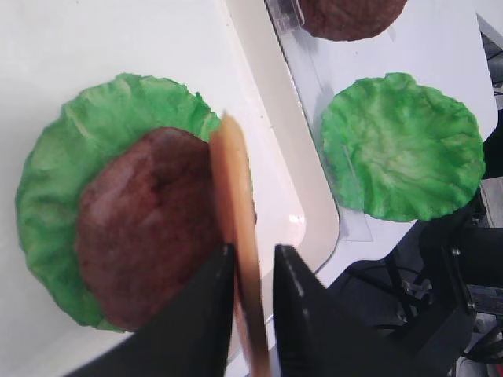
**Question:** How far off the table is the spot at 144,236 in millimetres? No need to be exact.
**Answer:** 46mm

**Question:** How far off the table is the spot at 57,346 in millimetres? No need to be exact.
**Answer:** 0mm

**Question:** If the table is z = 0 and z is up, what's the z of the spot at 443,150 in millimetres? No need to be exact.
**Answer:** 81mm

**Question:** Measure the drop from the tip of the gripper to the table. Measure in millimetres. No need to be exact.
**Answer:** 104mm

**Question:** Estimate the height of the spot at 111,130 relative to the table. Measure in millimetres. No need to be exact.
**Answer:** 25mm

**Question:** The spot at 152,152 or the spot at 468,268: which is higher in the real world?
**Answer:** The spot at 152,152

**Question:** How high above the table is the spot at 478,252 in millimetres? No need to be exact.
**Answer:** 34mm

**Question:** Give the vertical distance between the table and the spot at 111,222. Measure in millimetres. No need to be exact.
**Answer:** 47mm

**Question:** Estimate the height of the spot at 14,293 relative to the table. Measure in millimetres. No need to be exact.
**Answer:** 0mm

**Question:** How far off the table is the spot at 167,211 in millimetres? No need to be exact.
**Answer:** 45mm

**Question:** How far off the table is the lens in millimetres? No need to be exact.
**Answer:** 197mm

